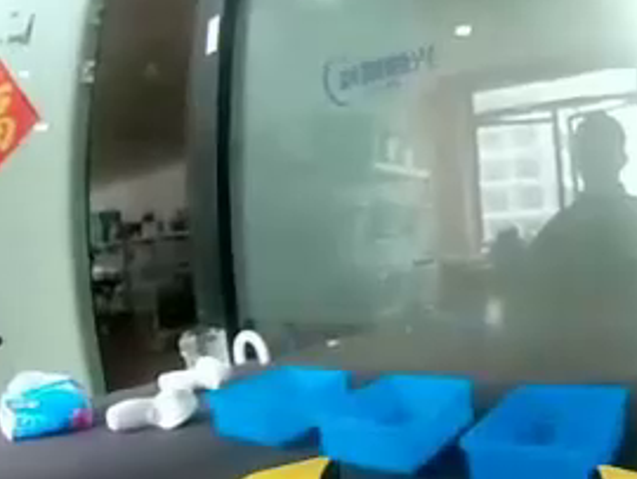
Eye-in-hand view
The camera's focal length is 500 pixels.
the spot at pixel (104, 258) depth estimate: 69in
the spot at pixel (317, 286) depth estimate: 38in
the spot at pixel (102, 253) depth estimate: 70in
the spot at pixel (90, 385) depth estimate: 69in
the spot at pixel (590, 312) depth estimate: 25in
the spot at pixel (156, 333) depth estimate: 64in
